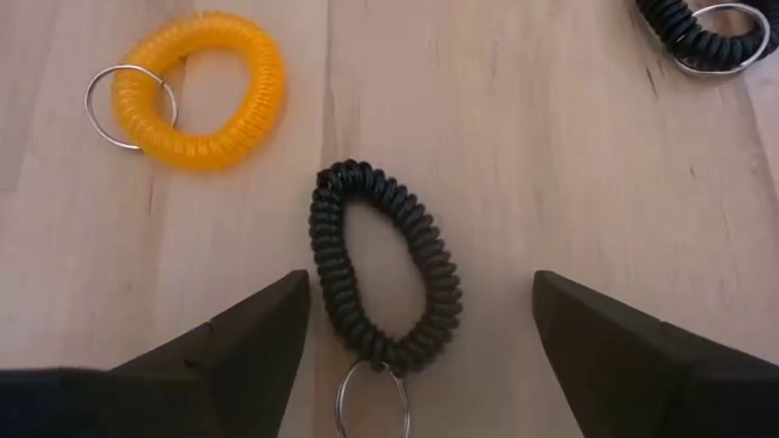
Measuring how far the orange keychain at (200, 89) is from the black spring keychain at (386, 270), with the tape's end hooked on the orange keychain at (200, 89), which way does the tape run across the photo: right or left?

right

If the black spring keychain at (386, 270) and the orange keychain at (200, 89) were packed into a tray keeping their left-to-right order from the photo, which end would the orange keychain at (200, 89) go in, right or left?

left

